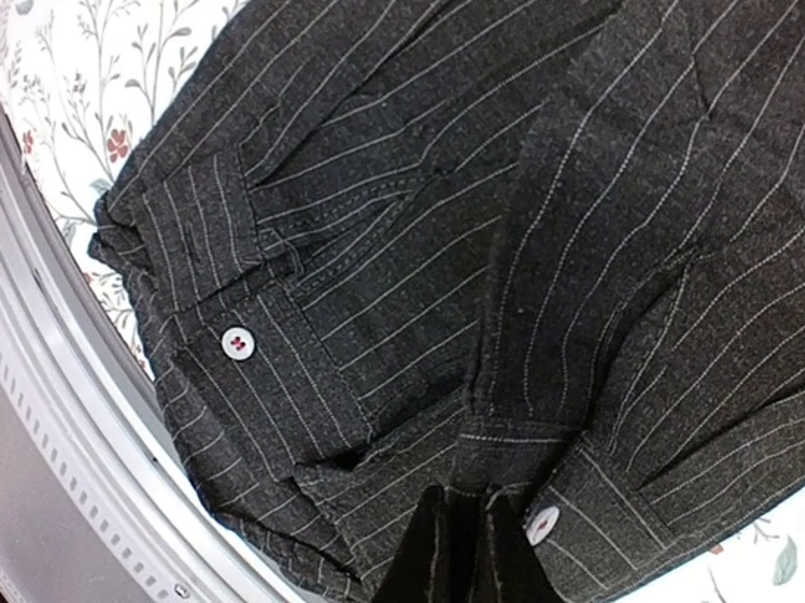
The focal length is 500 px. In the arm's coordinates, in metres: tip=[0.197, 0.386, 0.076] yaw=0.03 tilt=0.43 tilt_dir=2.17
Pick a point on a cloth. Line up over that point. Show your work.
Cloth: at (543, 183)
Where the gripper would land: (462, 503)
Gap right in the image ≈ 0.012 m
Gap up in the image ≈ 0.066 m
Image right, in the arm's axes = (cos(yaw), sin(yaw)) = (cos(0.03), sin(0.03)) = (1.000, 0.030)
Image up, in the arm's axes = (-sin(yaw), cos(yaw)) = (-0.030, 1.000)
Move = gap right * image right + gap up * image up = 0.012 * (1.000, 0.030) + 0.066 * (-0.030, 1.000) = (0.010, 0.066) m
Target = tip + move = (0.197, 0.386) + (0.010, 0.066) = (0.207, 0.452) m
Length of the move = sqrt(0.010^2 + 0.066^2) = 0.067 m
Lined up already (within 0.02 m)? 0.067 >= 0.02, so no
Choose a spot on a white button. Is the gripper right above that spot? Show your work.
White button: at (239, 346)
Where the gripper would land: (462, 503)
Gap right in the image ≈ -0.088 m
Gap up in the image ≈ 0.017 m
Image right, in the arm's axes = (cos(yaw), sin(yaw)) = (cos(0.03), sin(0.03)) = (1.000, 0.030)
Image up, in the arm's axes = (-sin(yaw), cos(yaw)) = (-0.030, 1.000)
Move = gap right * image right + gap up * image up = -0.088 * (1.000, 0.030) + 0.017 * (-0.030, 1.000) = (-0.089, 0.014) m
Target = tip + move = (0.197, 0.386) + (-0.089, 0.014) = (0.108, 0.400) m
Length of the move = sqrt((-0.089)^2 + 0.014^2) = 0.090 m
Lined up (within 0.02 m)? 0.090 >= 0.02, so no
